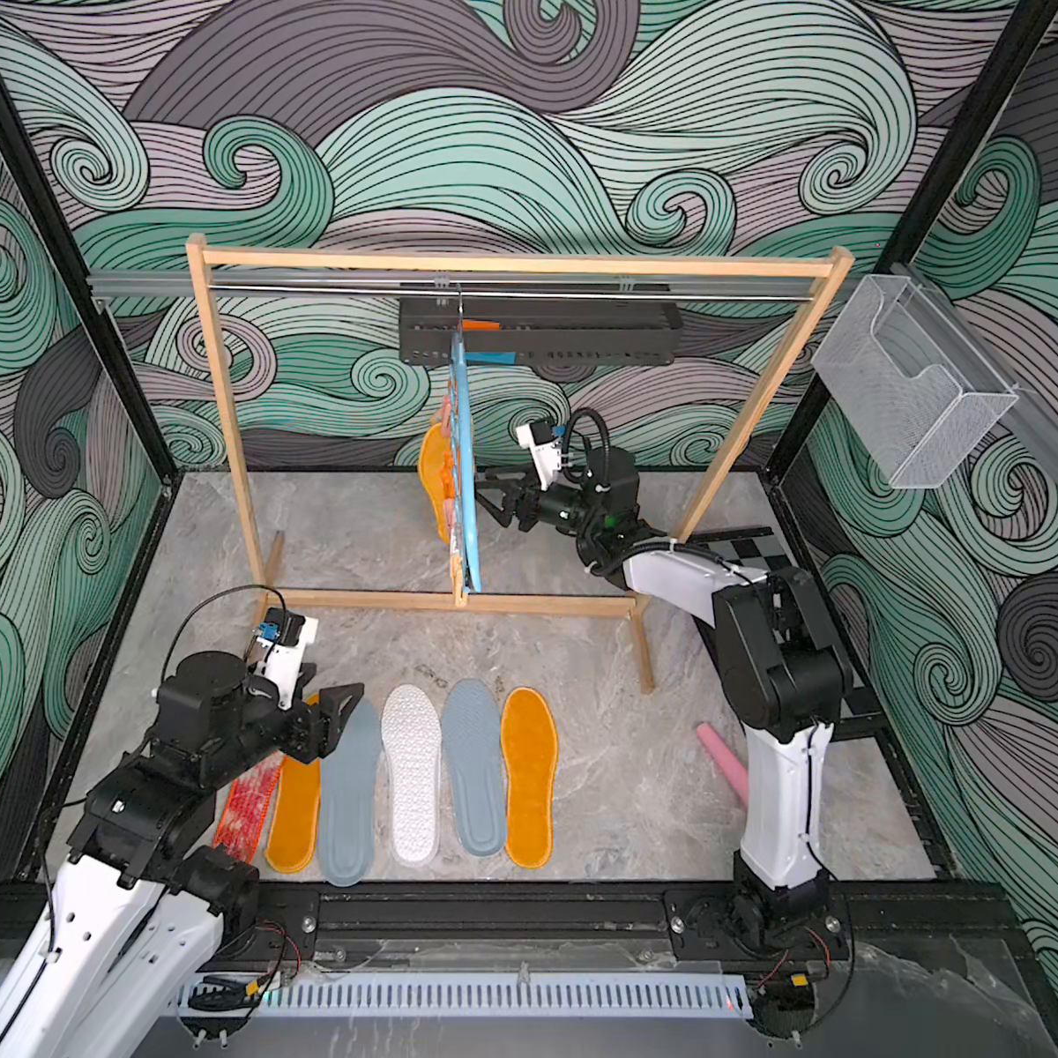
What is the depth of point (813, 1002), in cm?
70.8
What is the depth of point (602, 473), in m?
0.77
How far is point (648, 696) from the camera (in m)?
0.94
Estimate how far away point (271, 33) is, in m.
0.75
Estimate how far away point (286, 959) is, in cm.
71.9
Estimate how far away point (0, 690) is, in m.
0.81
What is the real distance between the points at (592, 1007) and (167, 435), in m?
1.10
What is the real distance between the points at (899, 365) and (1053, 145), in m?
0.27
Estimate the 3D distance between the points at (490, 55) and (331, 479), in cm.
70.4
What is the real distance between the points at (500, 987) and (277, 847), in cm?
30.9
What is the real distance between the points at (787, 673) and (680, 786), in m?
0.38
